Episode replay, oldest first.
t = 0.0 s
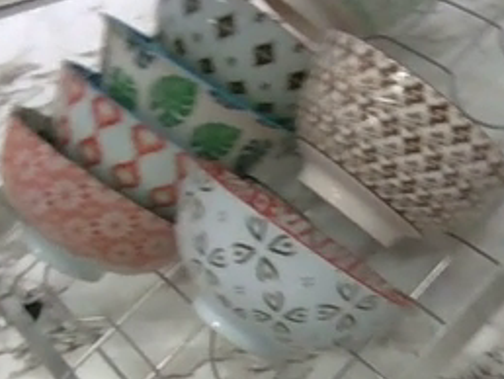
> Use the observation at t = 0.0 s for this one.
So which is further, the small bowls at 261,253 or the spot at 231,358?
spot at 231,358
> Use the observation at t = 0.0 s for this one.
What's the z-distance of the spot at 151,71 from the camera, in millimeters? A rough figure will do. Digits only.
386
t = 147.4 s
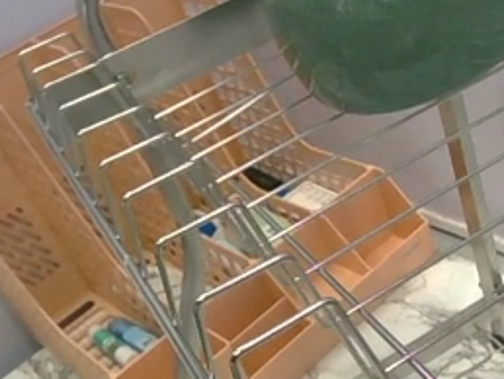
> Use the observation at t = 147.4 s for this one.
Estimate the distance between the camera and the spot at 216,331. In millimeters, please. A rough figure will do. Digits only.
699
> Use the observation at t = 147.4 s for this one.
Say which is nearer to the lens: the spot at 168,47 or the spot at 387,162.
spot at 168,47
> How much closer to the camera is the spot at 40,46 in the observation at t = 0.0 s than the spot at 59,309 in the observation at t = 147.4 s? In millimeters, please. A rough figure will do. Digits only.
195
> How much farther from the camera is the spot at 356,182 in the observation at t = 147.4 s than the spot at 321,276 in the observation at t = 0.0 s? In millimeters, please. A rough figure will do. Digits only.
469
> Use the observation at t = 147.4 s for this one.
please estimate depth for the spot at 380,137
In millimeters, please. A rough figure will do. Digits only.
828
